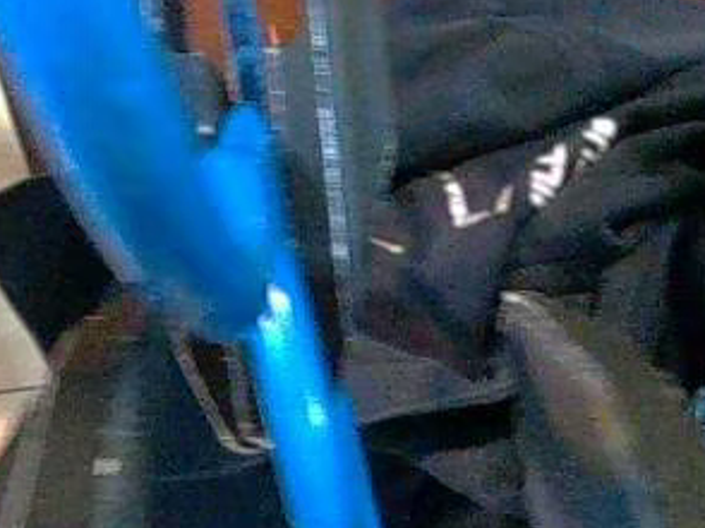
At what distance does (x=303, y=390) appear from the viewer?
109mm

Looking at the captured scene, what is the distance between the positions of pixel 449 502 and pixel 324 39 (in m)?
0.138

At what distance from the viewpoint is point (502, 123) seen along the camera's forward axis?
0.909 ft

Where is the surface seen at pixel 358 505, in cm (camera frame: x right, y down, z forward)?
(0.0, 2.7, 11.4)

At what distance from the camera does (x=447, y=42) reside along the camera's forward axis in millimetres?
296

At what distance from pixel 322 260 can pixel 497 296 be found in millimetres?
124

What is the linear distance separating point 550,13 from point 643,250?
0.388 feet

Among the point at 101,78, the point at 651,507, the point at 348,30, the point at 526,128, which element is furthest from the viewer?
the point at 526,128

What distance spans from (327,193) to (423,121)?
160mm

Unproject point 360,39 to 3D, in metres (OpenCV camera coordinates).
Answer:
(0.001, -0.029, 0.122)

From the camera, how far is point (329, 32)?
120 mm

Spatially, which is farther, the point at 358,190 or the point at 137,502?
the point at 358,190

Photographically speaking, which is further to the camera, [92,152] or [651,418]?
[651,418]

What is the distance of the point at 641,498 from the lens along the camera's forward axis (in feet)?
0.263

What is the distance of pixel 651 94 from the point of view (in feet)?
0.884

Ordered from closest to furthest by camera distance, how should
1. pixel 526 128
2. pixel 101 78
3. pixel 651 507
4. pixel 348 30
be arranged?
pixel 101 78, pixel 651 507, pixel 348 30, pixel 526 128

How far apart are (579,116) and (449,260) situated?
67 mm

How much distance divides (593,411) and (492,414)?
0.463 ft

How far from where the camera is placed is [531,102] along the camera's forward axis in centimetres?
28.1

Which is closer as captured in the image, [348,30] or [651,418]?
[651,418]

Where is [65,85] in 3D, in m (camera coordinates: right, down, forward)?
(-0.017, -0.011, 0.057)

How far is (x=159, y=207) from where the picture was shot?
0.063 metres

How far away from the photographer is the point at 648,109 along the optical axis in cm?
26.3
